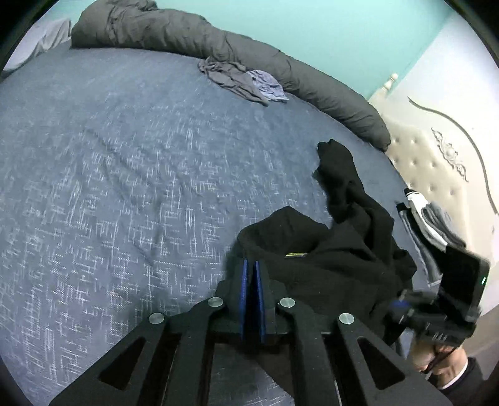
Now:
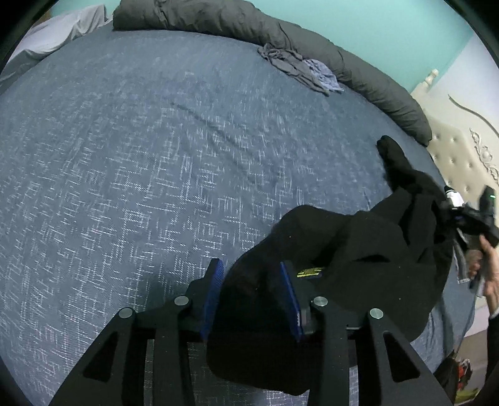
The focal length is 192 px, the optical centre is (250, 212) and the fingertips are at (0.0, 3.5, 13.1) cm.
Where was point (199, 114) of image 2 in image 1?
[102, 137]
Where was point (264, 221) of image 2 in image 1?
[142, 246]
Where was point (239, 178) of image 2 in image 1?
[120, 201]
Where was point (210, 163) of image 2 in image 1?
[96, 187]
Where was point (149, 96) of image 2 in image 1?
[68, 122]
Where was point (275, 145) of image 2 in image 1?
[170, 162]
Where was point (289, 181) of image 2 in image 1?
[178, 200]
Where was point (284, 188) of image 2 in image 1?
[171, 208]
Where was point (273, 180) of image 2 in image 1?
[157, 200]
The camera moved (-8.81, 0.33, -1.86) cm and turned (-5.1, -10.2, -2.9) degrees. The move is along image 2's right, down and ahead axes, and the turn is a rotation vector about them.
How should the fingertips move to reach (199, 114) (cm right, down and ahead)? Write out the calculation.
Same point in image 1: (102, 137)
Lens distortion: too large to triangulate
Depth ≈ 22.3 cm
Right of the camera ≈ -6.6 cm
Down from the camera ≈ -12.9 cm
From the fingertips = (right, down, depth) - fingertips = (-6.6, -12.9, 22.3) - (0.0, 3.5, 13.1) = (-6.6, -16.4, 9.2) cm
Between the fingers? no
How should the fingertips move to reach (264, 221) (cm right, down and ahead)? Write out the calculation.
Same point in image 1: (142, 246)
Lens distortion: too large to triangulate
Depth ≈ 19.2 cm
Right of the camera = (x - centre x) · depth / focal length = (264 - 250) · 19.2 / 192 = 1.4 cm
Down from the camera = (y - centre y) · depth / focal length = (221 - 212) · 19.2 / 192 = 0.9 cm
From the fingertips = (right, down, depth) - fingertips = (1.4, 0.9, 19.2) - (0.0, 3.5, 13.1) = (1.4, -2.6, 6.1) cm
Between the fingers? no
